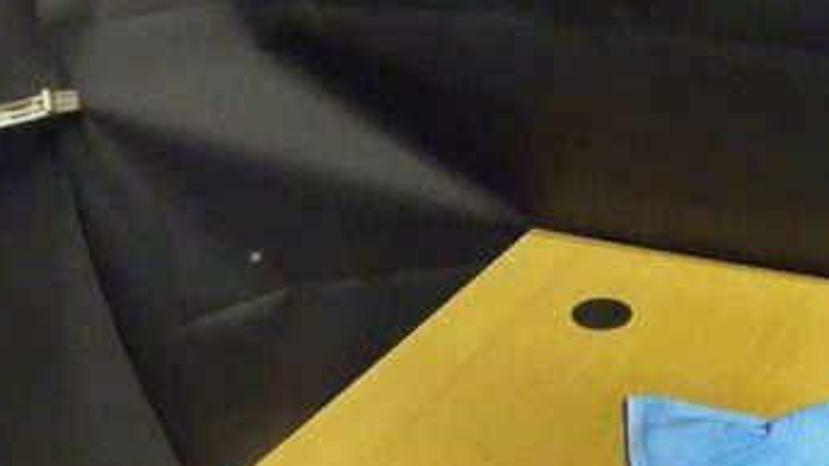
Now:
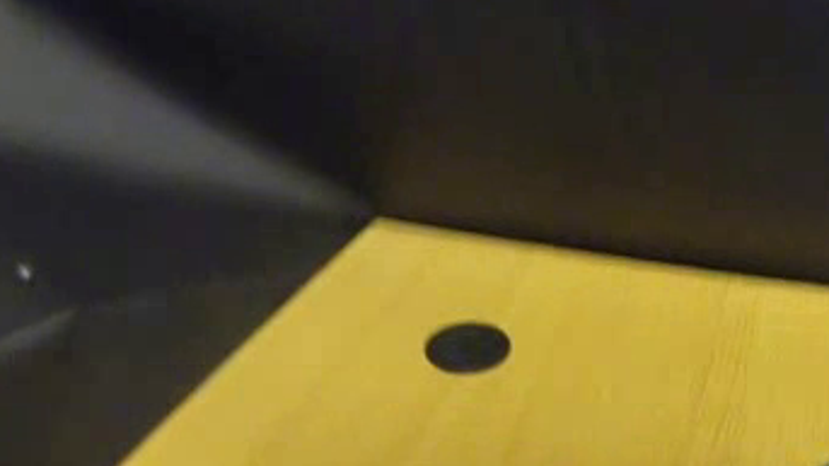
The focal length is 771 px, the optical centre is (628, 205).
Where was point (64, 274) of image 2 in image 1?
[286, 260]
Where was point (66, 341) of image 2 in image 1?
[284, 309]
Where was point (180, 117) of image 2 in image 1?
[392, 146]
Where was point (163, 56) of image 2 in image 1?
[383, 102]
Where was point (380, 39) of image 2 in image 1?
[550, 98]
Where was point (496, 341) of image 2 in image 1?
[622, 310]
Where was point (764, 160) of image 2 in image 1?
[811, 186]
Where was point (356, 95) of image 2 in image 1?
[530, 135]
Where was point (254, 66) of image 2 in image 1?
[456, 112]
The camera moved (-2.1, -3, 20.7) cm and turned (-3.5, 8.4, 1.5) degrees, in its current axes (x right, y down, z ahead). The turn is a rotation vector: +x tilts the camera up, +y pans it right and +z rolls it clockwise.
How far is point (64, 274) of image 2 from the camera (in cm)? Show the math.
In image 1: (286, 260)
Lens distortion: too large to triangulate
Depth ≈ 46.8 cm
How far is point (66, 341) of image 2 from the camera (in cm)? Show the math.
In image 1: (284, 309)
Lens distortion: too large to triangulate
Depth ≈ 47.8 cm
